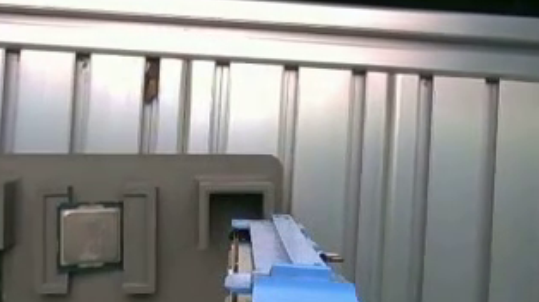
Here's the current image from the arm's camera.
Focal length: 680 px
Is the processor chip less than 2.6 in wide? Yes.
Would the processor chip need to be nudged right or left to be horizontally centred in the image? right
